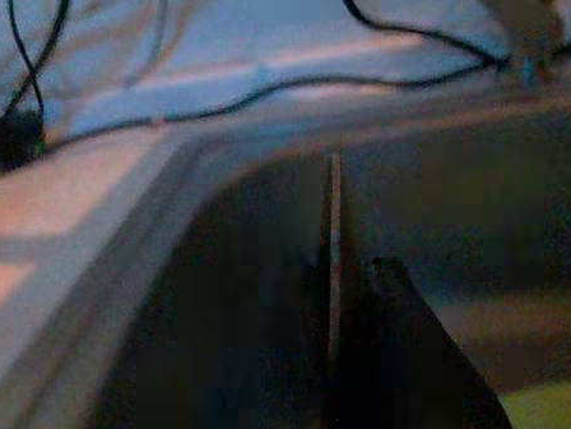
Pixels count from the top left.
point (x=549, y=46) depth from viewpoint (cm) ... 31.2
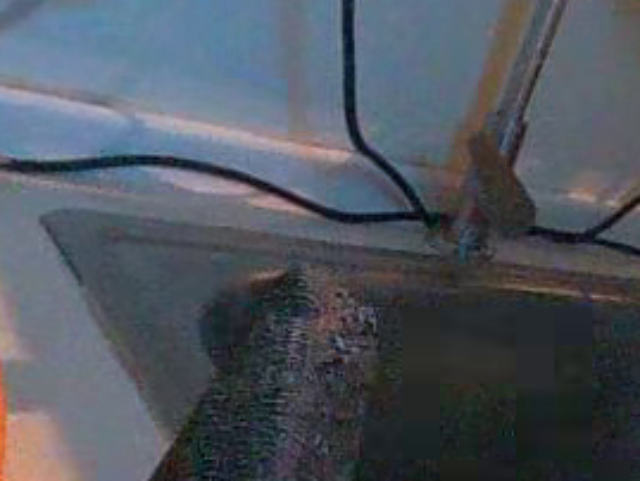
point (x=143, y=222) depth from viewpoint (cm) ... 43.7
